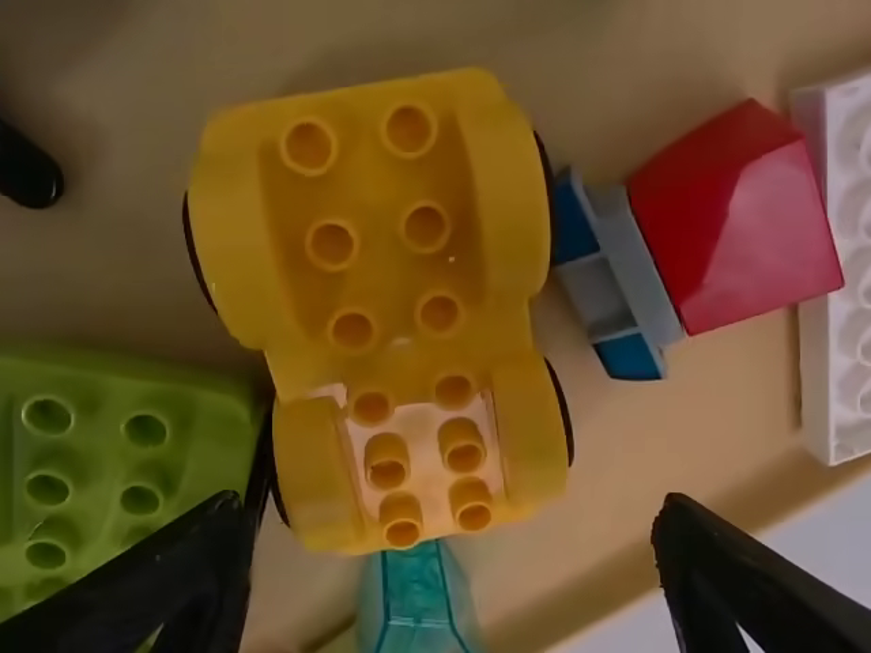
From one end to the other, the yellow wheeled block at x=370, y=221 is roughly 4 in.
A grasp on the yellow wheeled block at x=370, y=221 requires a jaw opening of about 2 in.
